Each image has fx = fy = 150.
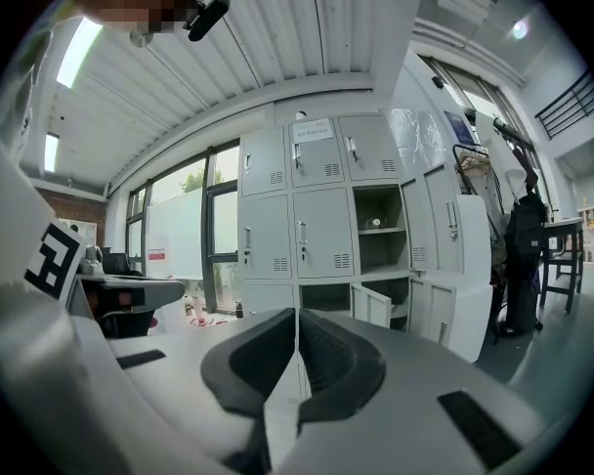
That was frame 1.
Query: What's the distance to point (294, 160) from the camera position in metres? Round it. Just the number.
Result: 0.73
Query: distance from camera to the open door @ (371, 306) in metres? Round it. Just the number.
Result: 0.48
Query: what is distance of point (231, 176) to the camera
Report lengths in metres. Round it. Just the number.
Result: 1.72
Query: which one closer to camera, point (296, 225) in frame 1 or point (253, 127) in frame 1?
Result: point (296, 225) in frame 1
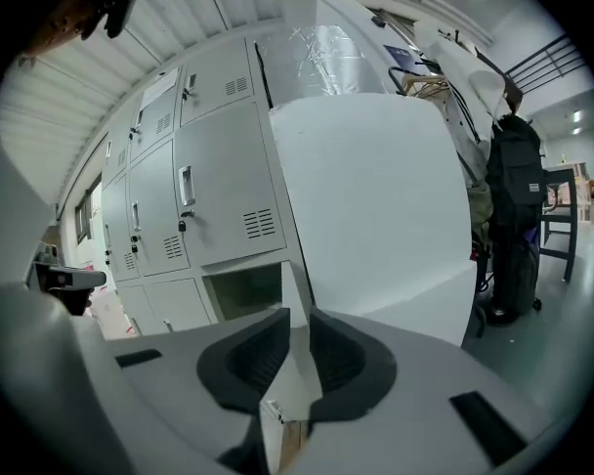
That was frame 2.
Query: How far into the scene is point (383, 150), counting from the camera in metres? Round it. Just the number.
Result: 0.28
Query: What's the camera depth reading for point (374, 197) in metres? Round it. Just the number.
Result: 0.29
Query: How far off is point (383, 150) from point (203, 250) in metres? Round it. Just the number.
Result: 0.50
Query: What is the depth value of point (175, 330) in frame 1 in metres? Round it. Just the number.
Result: 1.06
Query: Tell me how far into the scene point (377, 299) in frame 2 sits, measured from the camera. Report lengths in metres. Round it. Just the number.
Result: 0.31
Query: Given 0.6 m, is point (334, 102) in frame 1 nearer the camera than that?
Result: No
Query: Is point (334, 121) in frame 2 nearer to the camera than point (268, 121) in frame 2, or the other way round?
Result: point (334, 121) in frame 2
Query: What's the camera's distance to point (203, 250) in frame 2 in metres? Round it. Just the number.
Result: 0.35
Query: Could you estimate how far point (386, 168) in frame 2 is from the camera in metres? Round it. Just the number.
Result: 0.28
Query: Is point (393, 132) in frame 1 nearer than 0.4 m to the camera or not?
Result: No
